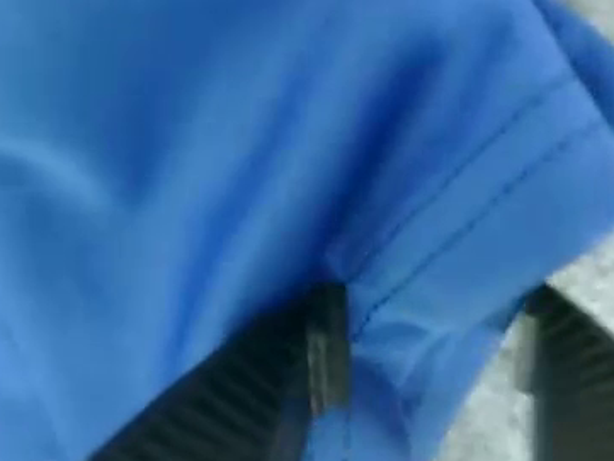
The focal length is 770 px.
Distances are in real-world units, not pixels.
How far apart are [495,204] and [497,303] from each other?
1.7cm

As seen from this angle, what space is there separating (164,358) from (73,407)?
1.9 cm

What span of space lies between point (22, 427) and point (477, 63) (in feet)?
0.323

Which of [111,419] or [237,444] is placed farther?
[111,419]

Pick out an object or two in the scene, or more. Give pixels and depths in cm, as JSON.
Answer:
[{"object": "blue shirt", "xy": [184, 22], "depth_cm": 9.7}]

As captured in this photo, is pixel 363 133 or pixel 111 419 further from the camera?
pixel 111 419

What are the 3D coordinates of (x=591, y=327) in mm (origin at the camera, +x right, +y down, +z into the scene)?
(40, 14, 107)

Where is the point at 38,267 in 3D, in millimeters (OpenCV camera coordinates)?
(-39, 5, 120)

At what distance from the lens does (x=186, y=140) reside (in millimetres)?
107

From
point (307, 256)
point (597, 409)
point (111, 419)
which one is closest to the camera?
point (597, 409)

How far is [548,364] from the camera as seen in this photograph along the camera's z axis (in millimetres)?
104

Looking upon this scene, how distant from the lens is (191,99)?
0.103 meters

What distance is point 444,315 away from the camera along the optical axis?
0.114 meters

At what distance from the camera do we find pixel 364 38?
9.6 cm

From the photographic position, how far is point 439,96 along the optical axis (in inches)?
3.92

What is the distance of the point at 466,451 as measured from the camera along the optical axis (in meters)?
0.142

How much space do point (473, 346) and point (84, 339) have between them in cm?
6.1

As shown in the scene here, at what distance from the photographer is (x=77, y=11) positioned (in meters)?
0.097
